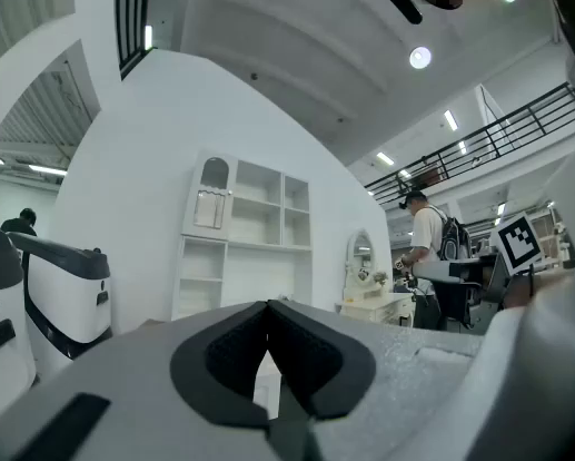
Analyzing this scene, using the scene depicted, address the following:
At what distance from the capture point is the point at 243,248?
1357 millimetres

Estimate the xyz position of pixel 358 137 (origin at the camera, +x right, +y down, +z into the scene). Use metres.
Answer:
(2.418, -3.004, 4.915)

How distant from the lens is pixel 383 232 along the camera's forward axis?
265.7 cm

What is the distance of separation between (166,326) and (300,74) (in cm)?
549.6

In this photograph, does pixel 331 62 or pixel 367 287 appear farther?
pixel 331 62

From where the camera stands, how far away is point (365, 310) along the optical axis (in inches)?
57.88

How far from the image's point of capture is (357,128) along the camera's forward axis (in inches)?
194.12

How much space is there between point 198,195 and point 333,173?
1846 millimetres

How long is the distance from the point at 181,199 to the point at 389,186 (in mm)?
5766

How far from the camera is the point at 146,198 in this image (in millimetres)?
1008

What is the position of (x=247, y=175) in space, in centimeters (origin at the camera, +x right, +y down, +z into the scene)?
(-35.2, -49.1, 141.2)

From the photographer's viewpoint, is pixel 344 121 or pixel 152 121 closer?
pixel 152 121

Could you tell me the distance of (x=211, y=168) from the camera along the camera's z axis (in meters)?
1.081

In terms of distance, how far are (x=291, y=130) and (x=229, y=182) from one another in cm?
141.1

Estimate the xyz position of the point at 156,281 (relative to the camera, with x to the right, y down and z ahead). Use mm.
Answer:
(-906, 379, 961)

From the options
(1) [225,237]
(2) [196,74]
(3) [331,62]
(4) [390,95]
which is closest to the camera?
(1) [225,237]

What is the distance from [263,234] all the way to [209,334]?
1430mm

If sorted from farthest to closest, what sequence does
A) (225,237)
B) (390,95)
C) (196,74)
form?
(390,95)
(196,74)
(225,237)

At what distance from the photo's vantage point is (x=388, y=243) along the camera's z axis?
268.8 cm

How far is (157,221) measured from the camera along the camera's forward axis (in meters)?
1.033

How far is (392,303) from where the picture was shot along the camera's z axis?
160.0 cm

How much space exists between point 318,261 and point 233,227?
3.095 ft

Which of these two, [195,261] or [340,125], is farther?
[340,125]
